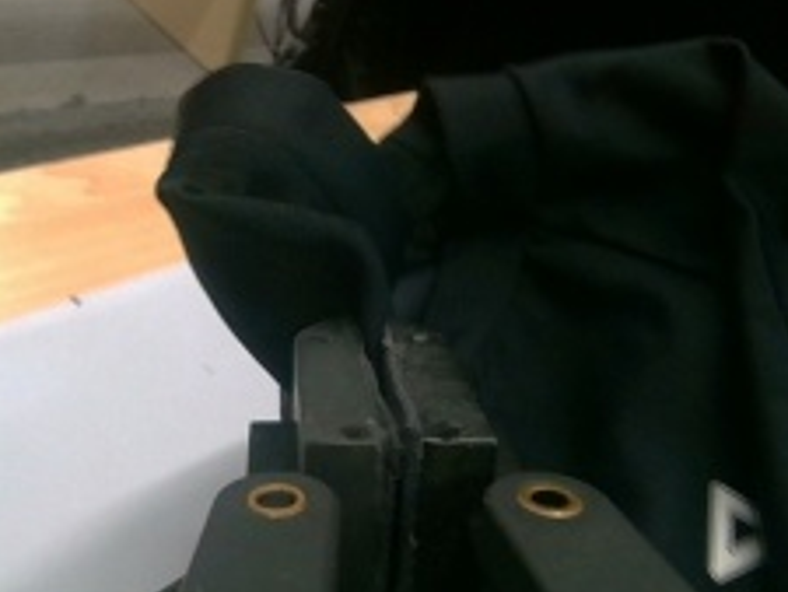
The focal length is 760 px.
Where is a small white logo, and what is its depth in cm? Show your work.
Position in the image: (733, 534)
Opposite edges: (737, 492), (737, 579)
Size in the image = 579 - 492 = 87 px
True size: about 2.0 cm
Distance from the camera = focal length * true size / size in the image = 760 * 2.0 / 87 = 17.5 cm
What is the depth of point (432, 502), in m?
0.084
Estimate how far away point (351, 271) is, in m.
0.127
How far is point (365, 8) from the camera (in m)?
1.336
